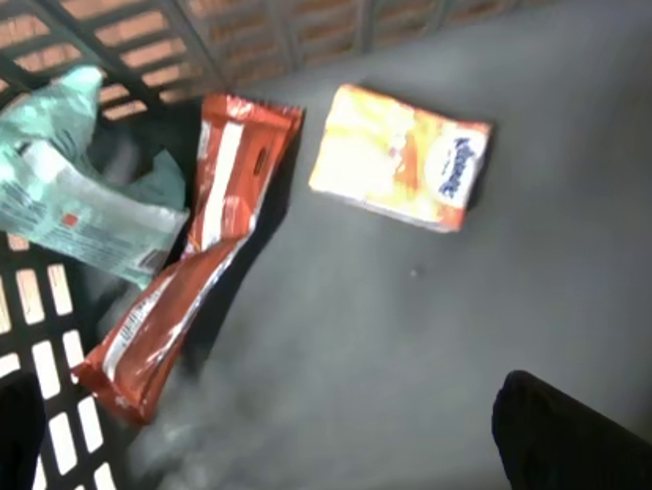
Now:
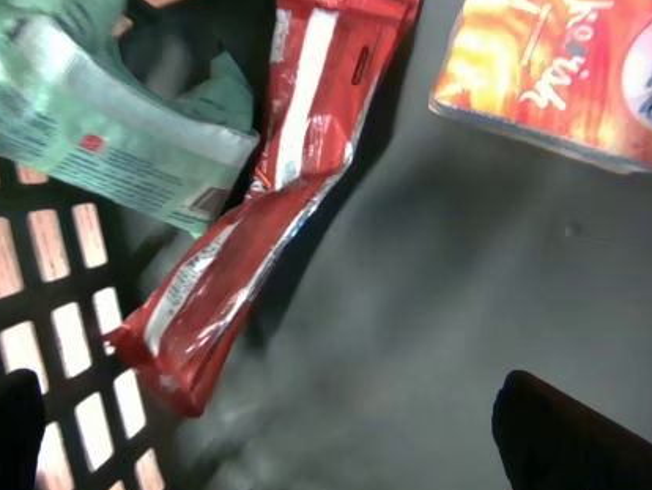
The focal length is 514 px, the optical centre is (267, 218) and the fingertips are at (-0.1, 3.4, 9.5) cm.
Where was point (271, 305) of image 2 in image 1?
[201, 342]
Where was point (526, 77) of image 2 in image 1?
[369, 170]
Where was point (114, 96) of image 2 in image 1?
[87, 189]
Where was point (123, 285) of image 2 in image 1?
[85, 330]
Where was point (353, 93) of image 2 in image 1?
[254, 181]
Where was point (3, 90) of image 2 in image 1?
[11, 187]
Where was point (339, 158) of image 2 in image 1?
[246, 226]
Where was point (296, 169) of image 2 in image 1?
[217, 235]
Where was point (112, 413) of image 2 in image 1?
[76, 430]
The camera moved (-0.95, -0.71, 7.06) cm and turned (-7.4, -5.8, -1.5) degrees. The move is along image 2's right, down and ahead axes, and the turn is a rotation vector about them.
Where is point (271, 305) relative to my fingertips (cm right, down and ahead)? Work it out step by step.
Match in image 1: (201, 342)
Lens distortion: small
Without the rotation = (201, 342) rotated by (7.4, 5.8, 1.5) degrees = (252, 272)
Shift in y = 272 - 305 = -33 px
Pixels from centre = 272 - 218 = 54 px
Depth = (focal length × move down - pixels from centre × move ahead) / shift = (514 × (-0.71) - 54 × 7.06) / (-33) = (-364.94 - 381.24) / (-33) = -746.18 / (-33) = 22.6 cm
Right of the camera = (x - centre x) × depth / focal length = (271 - 267) × 22.6 / 514 = 0.2 cm
Down from the camera = (y - centre y) × depth / focal length = (305 - 218) × 22.6 / 514 = 3.8 cm
Offset = (right, down, depth) - fingertips = (0.2, 3.8, 22.6) - (-0.1, 3.4, 9.5) = (0.3, 0.4, 13.1) cm
Between the fingers? no
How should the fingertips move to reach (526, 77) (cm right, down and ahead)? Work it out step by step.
Match in image 1: (369, 170)
Lens distortion: small
Without the rotation = (369, 170) rotated by (7.4, 5.8, 1.5) degrees = (429, 103)
Shift in x = 429 - 526 = -97 px
Pixels from centre = 429 - 267 = 162 px
Depth = (focal length × move right - pixels from centre × move ahead) / shift = (514 × (-0.95) - 162 × 7.06) / (-97) = (-488.3 - 1143.72) / (-97) = -1632.02 / (-97) = 16.8 cm
Right of the camera = (x - centre x) × depth / focal length = (526 - 267) × 16.8 / 514 = 8.5 cm
Down from the camera = (y - centre y) × depth / focal length = (77 - 218) × 16.8 / 514 = -4.6 cm
Offset = (right, down, depth) - fingertips = (8.5, -4.6, 16.8) - (-0.1, 3.4, 9.5) = (8.6, -8.0, 7.3) cm
Between the fingers? no
